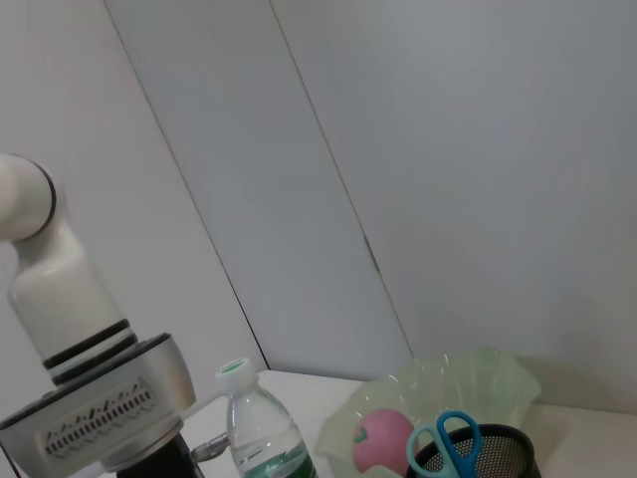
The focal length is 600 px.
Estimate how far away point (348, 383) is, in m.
0.839
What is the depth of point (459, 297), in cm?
63.0
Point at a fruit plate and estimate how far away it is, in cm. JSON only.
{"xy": [483, 382], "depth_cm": 61.7}
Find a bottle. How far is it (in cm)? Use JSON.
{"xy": [269, 448], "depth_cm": 49.9}
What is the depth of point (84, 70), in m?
0.920
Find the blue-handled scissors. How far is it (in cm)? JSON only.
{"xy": [452, 460], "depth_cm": 39.2}
